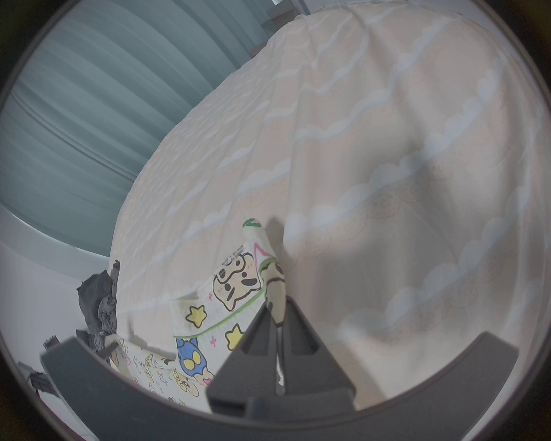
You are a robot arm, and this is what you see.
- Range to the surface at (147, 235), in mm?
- 287 mm or so.
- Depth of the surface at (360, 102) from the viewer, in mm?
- It's about 112 mm away.
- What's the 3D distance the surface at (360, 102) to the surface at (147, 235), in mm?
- They're about 455 mm apart.
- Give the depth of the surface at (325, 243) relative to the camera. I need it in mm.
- Its depth is about 97 mm.
